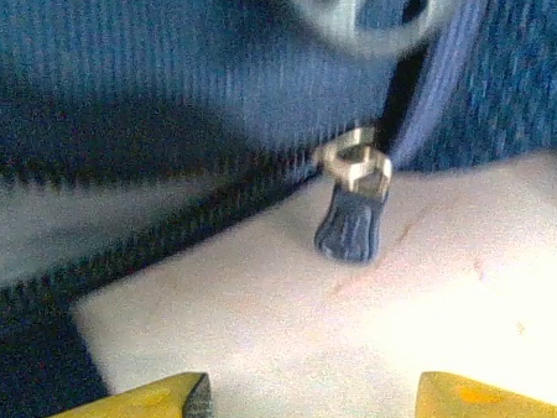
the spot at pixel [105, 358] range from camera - 102 mm
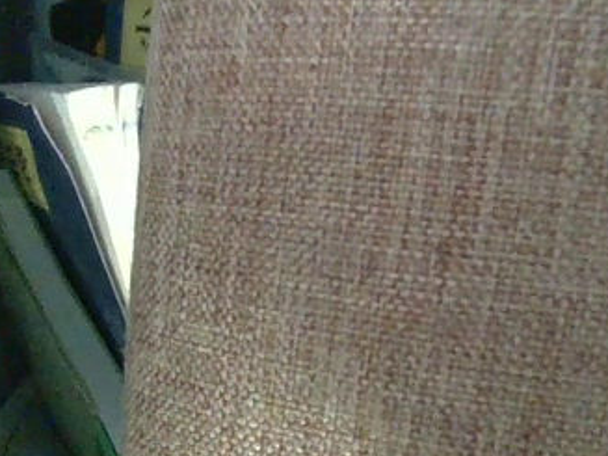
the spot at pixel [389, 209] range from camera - 62 mm
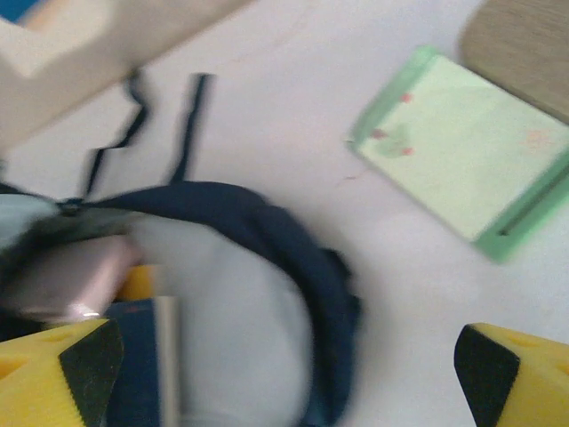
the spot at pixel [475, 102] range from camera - 238 mm
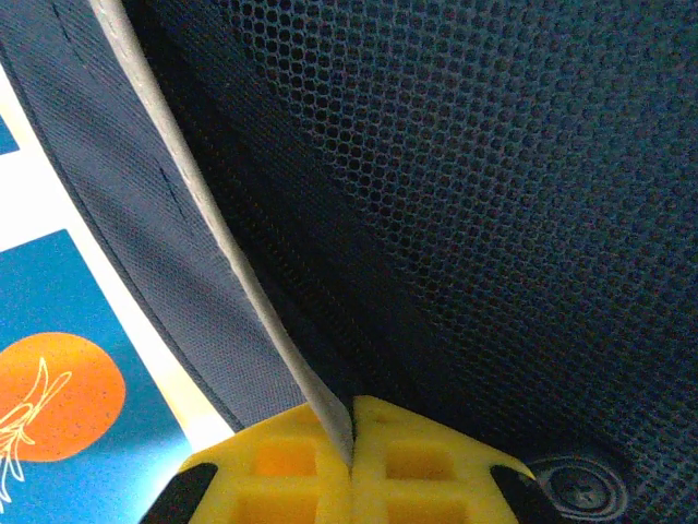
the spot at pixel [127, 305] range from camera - 598 mm
